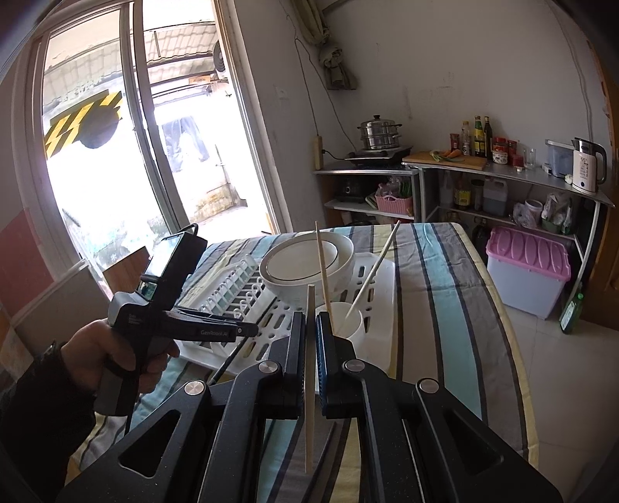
From this vantage point, how far off is pixel [189, 173]? No need to be exact.
Answer: 9 ft
Straight-line distance, pixel [264, 60] to pixel [222, 130]? No need to be exact.
Answer: 7 ft
Estimate how far from the lens pixel [330, 168] is. No need to be exact.
Answer: 5 ft
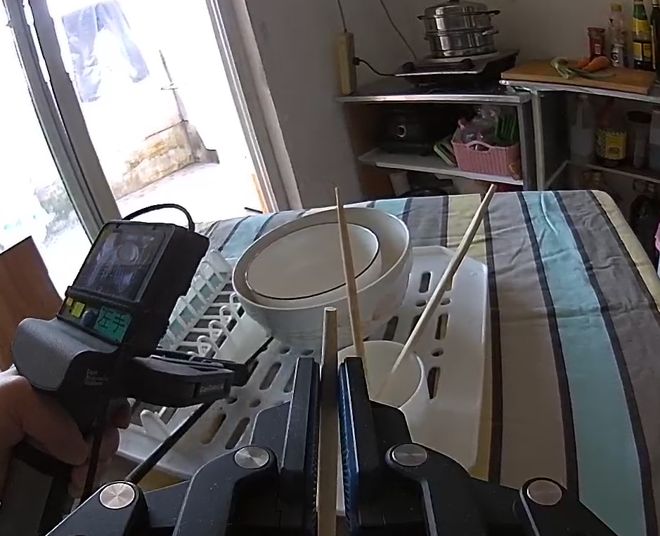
From this vantage point, how far off is pixel [640, 41]? No need to be exact.
Answer: 3 ft
Straight-line distance, pixel [415, 317] to pixel [304, 413]? No need to be exact.
Answer: 1 ft
Estimate how far from the lens pixel [164, 148] is. No need to be exact.
Answer: 11 ft
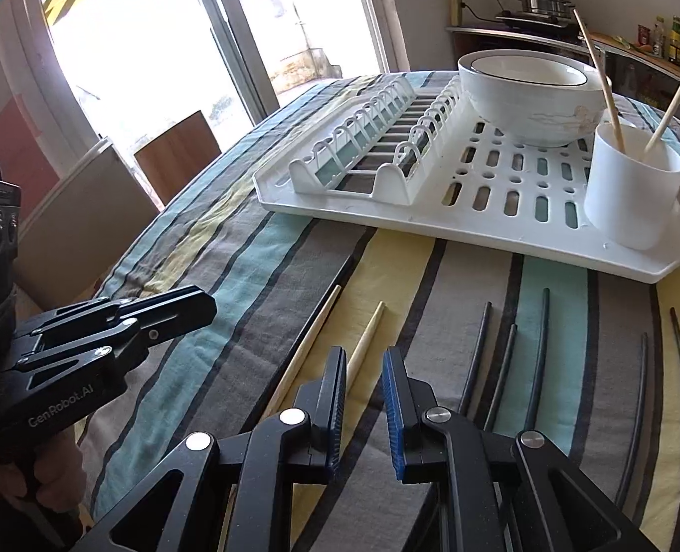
From this vantage point, how far off is pixel [463, 121]? No need to be exact.
Answer: 1 ft
